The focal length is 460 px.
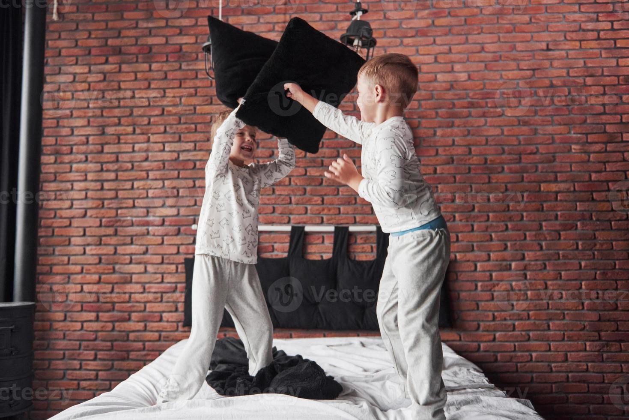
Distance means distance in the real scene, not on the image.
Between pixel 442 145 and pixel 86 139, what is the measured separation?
251cm

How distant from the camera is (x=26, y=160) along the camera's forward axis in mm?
2840

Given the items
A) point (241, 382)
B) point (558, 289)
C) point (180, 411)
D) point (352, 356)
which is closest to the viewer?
point (180, 411)

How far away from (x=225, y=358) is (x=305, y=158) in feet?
4.80

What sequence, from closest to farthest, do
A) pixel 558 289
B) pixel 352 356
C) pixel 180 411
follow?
pixel 180 411 → pixel 352 356 → pixel 558 289

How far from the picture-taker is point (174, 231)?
3.18m

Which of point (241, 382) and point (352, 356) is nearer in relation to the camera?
point (241, 382)

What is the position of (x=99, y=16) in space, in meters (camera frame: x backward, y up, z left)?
(-3.32, 1.40, 1.55)

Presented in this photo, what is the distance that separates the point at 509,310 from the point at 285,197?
1666mm

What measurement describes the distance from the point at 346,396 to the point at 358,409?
302 millimetres

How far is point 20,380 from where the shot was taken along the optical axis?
2494 mm

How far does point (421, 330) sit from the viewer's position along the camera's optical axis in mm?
1446

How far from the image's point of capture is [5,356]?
2449 mm

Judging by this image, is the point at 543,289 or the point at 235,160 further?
the point at 543,289

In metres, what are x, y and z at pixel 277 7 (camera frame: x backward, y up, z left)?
(-3.26, 1.43, 0.26)

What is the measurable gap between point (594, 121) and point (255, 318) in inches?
105

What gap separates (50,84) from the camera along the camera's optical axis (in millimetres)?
3330

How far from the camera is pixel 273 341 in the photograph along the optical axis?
285 cm

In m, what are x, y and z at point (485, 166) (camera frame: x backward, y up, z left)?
(-3.11, 0.30, -1.16)

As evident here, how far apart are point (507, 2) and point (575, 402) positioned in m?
2.72

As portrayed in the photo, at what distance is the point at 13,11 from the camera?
3.15 meters

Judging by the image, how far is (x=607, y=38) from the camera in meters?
3.14
